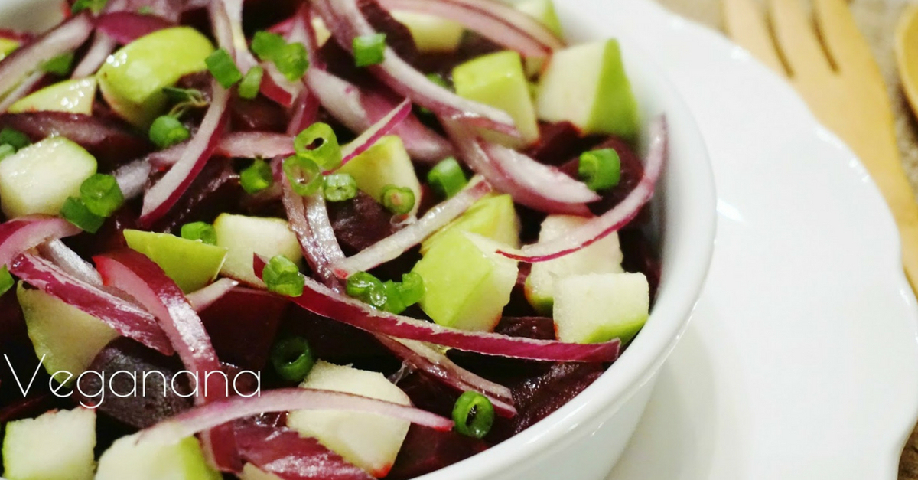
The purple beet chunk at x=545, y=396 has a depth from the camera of 17.4 cm.
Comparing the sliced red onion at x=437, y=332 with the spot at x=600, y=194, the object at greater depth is the spot at x=600, y=194.
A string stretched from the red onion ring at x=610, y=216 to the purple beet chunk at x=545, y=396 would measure 4.0 cm.
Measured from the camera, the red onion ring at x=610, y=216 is 19.6 cm away.
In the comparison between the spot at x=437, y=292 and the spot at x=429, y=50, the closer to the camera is the spot at x=437, y=292.
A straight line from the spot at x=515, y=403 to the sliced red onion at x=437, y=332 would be 1.7 cm long.
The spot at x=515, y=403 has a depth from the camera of 17.4 cm.
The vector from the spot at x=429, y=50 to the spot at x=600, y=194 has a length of 5.3 cm.
